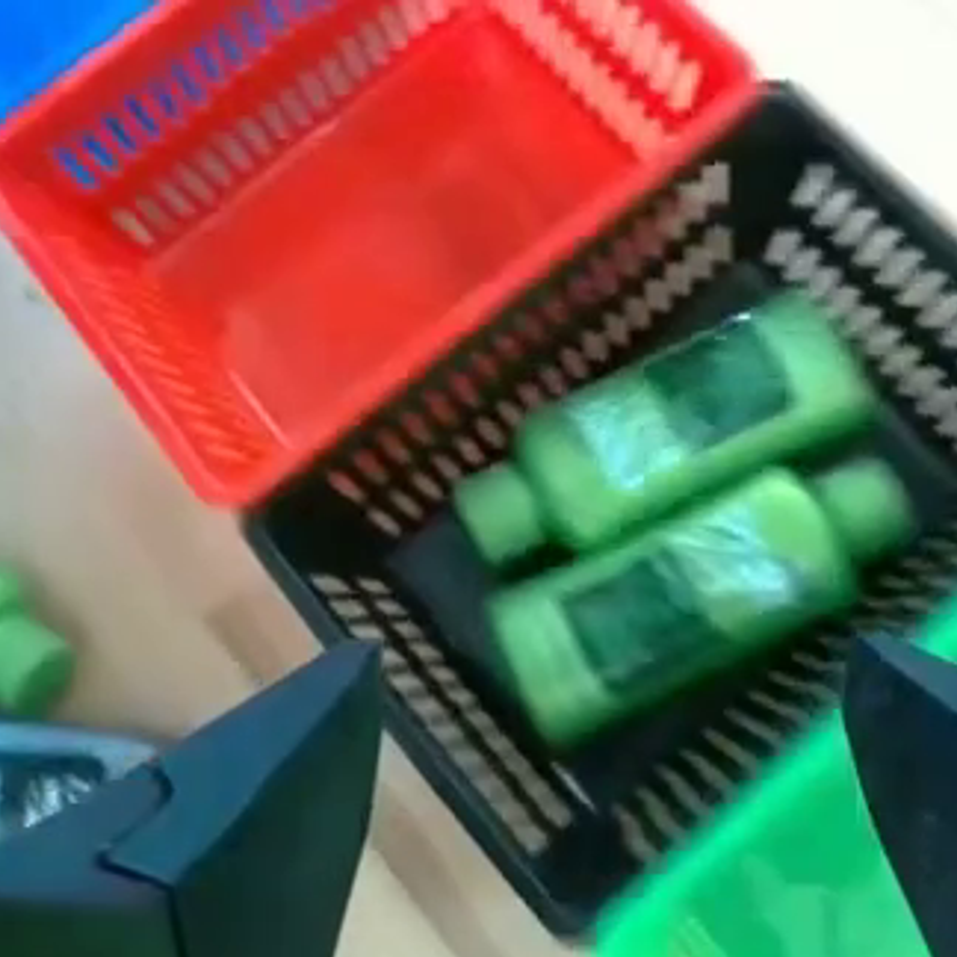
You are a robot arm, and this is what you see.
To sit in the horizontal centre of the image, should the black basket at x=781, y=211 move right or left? Left.
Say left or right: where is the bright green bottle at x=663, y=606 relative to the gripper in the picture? Right.
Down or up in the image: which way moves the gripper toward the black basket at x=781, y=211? Up.
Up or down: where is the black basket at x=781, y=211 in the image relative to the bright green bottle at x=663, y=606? Up.
